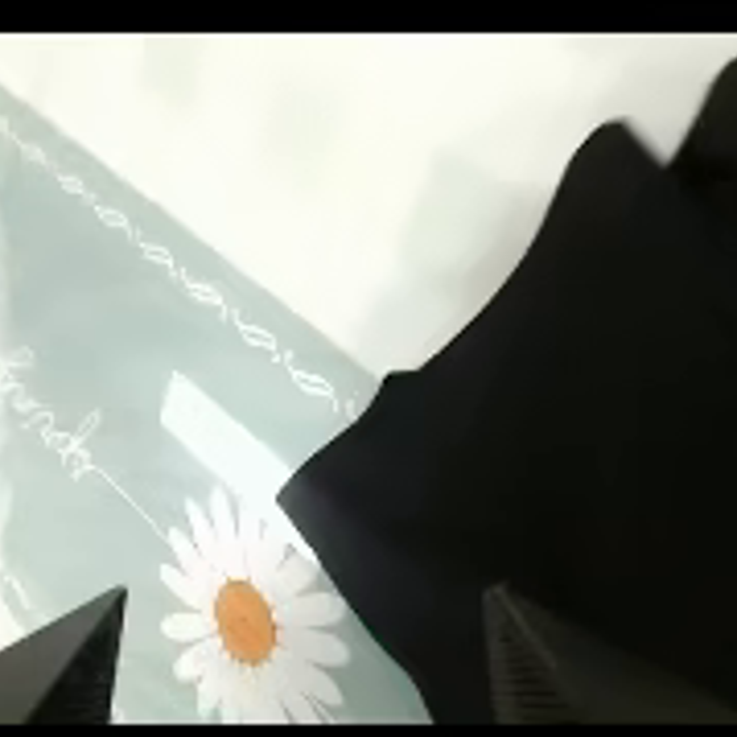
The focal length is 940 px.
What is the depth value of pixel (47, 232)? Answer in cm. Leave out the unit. 47.2
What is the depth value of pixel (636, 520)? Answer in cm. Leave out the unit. 27.7
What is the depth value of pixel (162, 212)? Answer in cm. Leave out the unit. 40.7
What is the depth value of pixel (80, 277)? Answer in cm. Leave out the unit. 45.7
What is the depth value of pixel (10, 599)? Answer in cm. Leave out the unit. 55.6
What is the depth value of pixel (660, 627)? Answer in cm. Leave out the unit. 27.8
